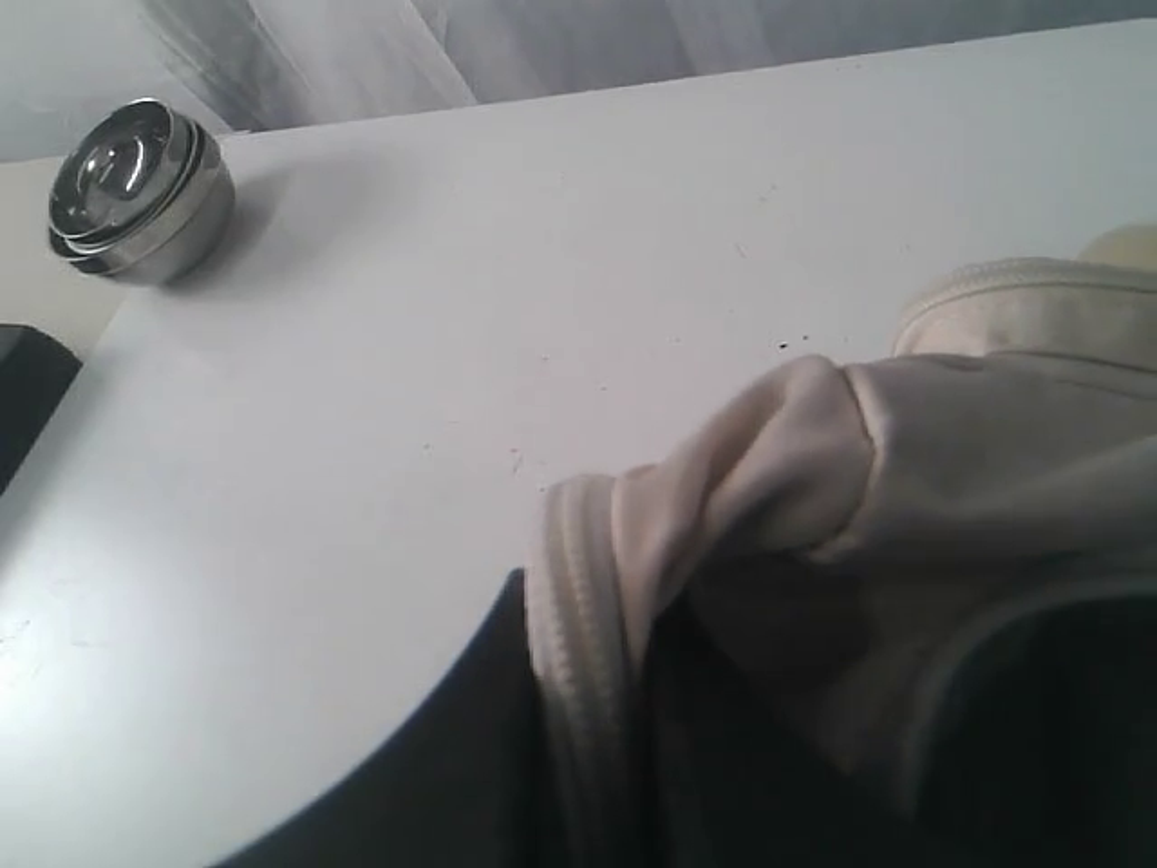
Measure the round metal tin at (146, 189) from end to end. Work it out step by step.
Actual span ≈ 13.6 cm
Endpoints: (99, 278), (185, 117)
Apparent span = √((185 - 99)² + (278 - 117)²) = 183 px
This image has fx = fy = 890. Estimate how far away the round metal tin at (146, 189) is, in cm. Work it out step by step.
Depth = focal length × actual span / apparent span = 890 × 13.6 / 183 = 66.1 cm
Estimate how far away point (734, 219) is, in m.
0.53
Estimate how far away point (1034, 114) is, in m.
0.49
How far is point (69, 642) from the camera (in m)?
0.52
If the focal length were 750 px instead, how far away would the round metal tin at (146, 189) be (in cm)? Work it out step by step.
Depth = focal length × actual span / apparent span = 750 × 13.6 / 183 = 55.7 cm
